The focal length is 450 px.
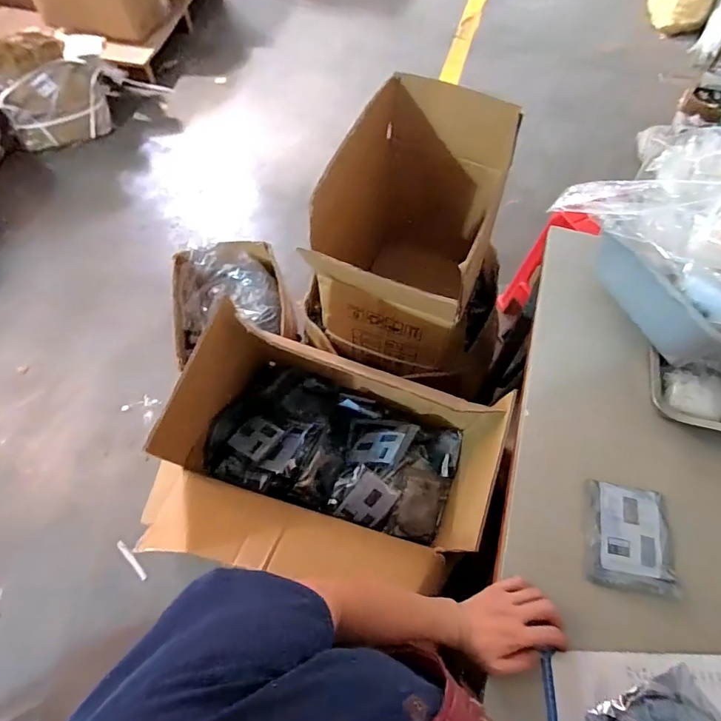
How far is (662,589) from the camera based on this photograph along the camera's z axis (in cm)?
57.3

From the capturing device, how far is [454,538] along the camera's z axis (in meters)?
0.781

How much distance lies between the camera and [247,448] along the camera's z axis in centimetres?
94.0

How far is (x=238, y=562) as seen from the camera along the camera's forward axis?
68.4 cm

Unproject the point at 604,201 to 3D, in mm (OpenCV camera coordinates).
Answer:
(380, -242, 693)

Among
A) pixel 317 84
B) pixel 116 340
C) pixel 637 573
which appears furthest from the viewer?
pixel 317 84

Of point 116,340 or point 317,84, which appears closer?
point 116,340

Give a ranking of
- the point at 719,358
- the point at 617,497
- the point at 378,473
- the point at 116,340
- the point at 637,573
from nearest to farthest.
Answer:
the point at 637,573
the point at 617,497
the point at 719,358
the point at 378,473
the point at 116,340

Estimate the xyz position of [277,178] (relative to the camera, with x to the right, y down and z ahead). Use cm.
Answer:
(-37.1, -82.5, 219.6)

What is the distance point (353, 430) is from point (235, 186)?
5.372ft

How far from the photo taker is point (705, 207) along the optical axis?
2.088 feet

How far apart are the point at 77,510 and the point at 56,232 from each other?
4.056ft

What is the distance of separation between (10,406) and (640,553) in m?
1.897

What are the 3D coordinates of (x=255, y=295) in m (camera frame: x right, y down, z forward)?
(-0.301, -0.183, 1.373)

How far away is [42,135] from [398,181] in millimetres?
1955

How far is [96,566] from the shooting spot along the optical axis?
1463mm

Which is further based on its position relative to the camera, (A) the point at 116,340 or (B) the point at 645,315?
(A) the point at 116,340

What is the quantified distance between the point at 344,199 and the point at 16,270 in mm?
1529

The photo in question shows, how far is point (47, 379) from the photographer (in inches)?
66.28

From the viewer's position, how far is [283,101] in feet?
7.770

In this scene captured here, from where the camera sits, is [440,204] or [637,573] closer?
[637,573]

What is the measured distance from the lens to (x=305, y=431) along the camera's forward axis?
3.151ft

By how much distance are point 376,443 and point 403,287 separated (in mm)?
350
